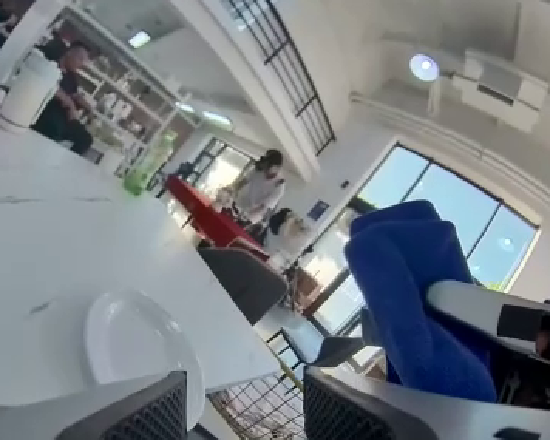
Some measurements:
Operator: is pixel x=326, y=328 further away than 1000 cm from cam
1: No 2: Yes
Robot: 1
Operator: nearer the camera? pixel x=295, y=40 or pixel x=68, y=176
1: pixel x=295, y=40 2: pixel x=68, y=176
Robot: 2
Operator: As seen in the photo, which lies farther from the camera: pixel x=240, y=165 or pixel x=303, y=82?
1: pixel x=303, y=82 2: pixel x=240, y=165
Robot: 2
